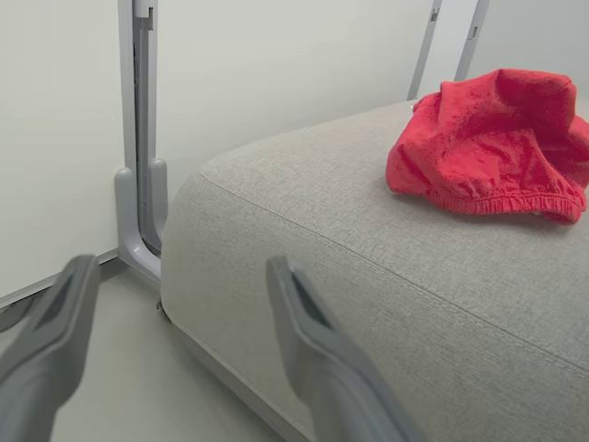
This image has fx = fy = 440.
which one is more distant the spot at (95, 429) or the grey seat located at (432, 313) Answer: I'd go with the spot at (95, 429).
